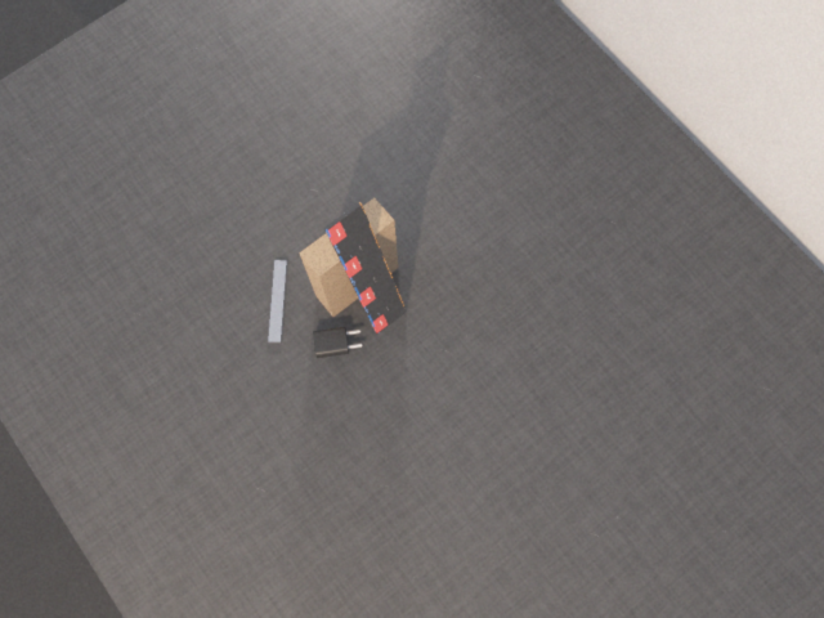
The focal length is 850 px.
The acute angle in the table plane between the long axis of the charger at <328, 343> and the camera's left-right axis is 8 degrees.
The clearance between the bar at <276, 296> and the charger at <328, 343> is 4 cm.
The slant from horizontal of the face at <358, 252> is 72 degrees.
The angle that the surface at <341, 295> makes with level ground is 90 degrees.
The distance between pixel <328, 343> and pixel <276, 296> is 10 cm.
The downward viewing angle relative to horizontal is 72 degrees.
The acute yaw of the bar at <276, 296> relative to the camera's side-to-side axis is 89 degrees.
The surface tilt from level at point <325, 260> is 1 degree.
